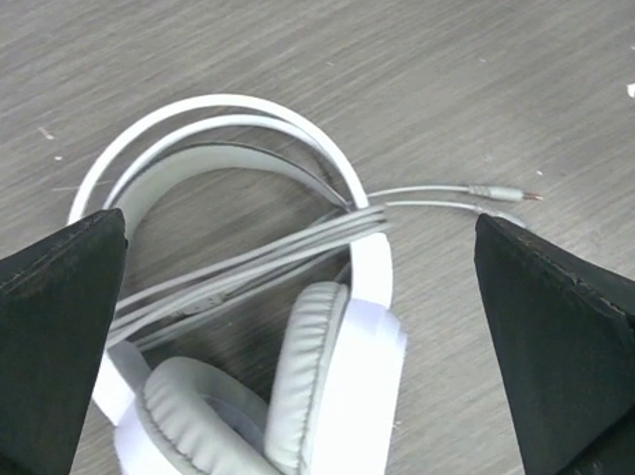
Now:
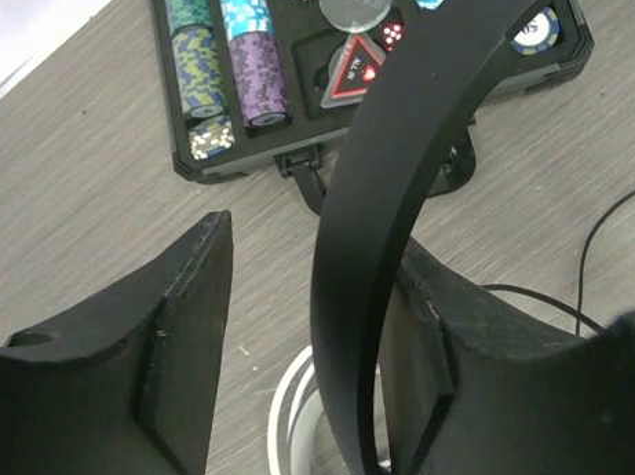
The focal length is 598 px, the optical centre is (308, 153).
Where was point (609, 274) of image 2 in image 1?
[513, 90]
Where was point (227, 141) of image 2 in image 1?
out of view
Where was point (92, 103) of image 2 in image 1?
out of view
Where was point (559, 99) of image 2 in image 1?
out of view
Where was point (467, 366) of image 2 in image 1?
on the gripper
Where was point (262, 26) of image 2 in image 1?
out of view
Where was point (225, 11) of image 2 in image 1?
out of view
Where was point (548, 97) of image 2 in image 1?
out of view
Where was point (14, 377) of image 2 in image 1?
on the gripper
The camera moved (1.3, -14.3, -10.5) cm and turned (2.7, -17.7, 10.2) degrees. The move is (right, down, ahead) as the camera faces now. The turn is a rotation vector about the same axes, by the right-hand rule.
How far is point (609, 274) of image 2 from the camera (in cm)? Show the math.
Same point in image 1: (513, 90)
Lens distortion: small
With the camera's turn undone = (513, 90) rotated by (-2.7, 17.7, -10.2) degrees = (734, 51)
Shift in y = 51 - 274 = -223 px
Pixels from centre = 51 - 153 = -102 px
Depth = (focal length * move down - pixels from centre * move ahead) / shift = (598 * (-14.3) - (-102) * (-10.5)) / (-223) = (-8551.4 - 1071) / (-223) = -9622.4 / (-223) = 43.1 cm
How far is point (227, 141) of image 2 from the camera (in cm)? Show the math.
Same point in image 1: out of view, so can't triangulate
Depth by eye ~ 48.0 cm
